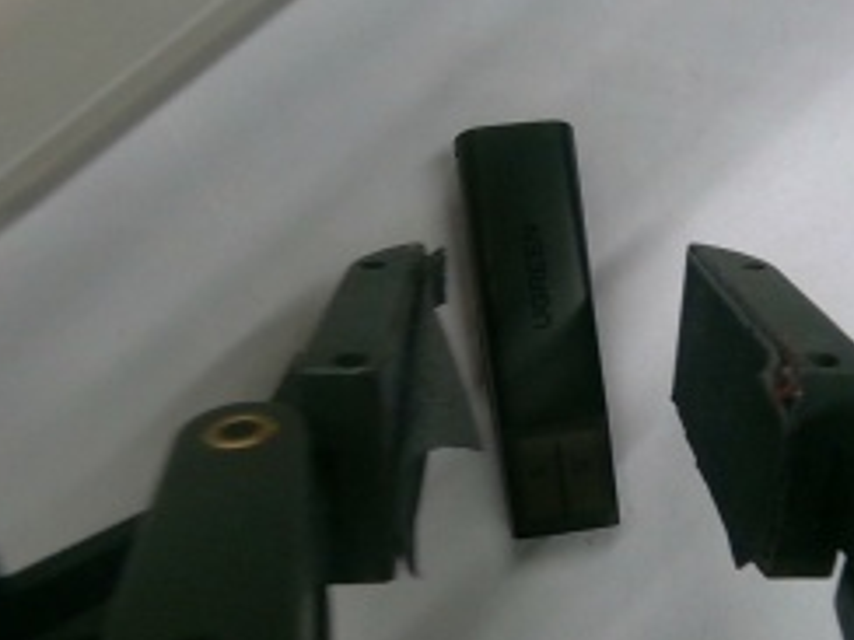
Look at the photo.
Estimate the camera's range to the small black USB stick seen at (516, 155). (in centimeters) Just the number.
11.4
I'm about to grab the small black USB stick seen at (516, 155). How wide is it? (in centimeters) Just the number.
1.6
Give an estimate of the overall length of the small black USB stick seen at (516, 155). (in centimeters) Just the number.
6.1
